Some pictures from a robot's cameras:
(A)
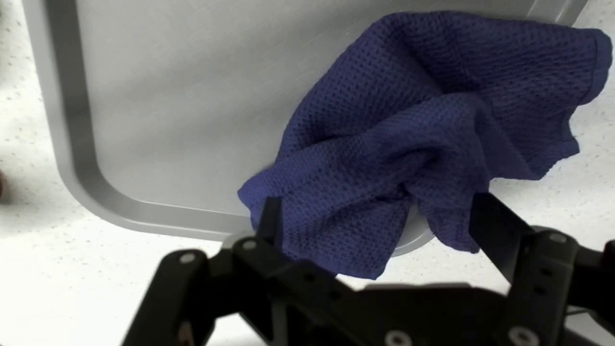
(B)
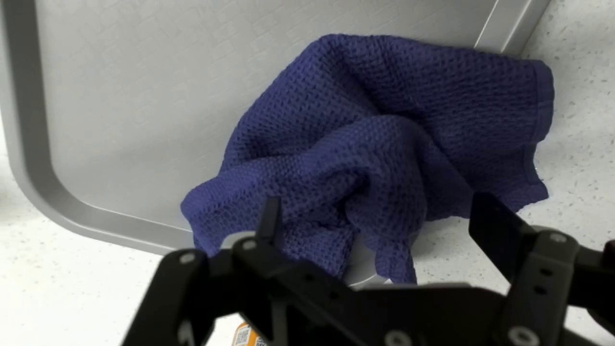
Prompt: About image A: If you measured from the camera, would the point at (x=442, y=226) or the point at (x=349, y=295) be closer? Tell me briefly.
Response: The point at (x=349, y=295) is nearer.

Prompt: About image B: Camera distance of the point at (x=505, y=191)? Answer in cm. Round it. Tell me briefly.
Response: About 26 centimetres.

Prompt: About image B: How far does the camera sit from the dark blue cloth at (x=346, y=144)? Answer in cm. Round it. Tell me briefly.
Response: Roughly 20 centimetres from the viewpoint.

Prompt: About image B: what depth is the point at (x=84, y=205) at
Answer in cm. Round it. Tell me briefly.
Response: 29 centimetres.

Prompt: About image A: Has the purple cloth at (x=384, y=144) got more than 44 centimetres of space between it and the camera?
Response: no

